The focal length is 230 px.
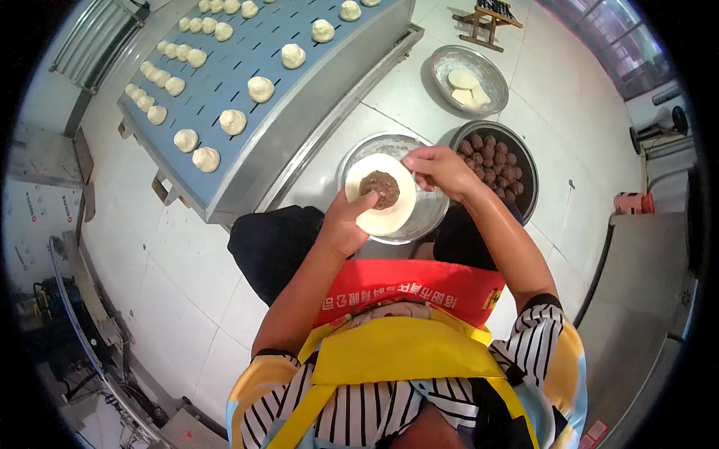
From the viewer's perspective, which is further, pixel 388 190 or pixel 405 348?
pixel 388 190

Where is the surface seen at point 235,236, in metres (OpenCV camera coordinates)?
(-0.251, 0.031, 0.444)

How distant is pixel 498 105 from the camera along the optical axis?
0.802 metres

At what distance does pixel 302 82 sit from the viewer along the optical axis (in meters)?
0.473

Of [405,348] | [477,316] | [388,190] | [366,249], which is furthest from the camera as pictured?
[366,249]

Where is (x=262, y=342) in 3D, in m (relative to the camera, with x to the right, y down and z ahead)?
(-0.149, 0.198, 0.319)

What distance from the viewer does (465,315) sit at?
0.438 meters

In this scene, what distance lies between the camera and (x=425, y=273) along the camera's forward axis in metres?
0.479

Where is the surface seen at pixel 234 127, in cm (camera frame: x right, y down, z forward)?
(-30.0, -24.2, 48.9)

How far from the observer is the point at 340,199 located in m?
0.339

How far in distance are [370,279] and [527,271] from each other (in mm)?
337

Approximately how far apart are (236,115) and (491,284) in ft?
2.401

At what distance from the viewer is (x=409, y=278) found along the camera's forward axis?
1.634ft

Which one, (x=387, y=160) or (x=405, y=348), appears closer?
(x=405, y=348)

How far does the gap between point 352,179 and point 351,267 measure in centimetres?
23.9

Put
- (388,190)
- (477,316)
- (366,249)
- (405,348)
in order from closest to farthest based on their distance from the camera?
(405,348) → (388,190) → (477,316) → (366,249)

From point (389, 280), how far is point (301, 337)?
24.6 cm

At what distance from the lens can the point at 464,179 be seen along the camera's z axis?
0.306 meters

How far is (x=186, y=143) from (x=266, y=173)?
0.267m

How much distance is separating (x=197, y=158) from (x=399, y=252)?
0.697m

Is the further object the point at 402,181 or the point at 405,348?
the point at 402,181

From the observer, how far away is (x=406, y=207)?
335 mm

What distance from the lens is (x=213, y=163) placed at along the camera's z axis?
1.629ft
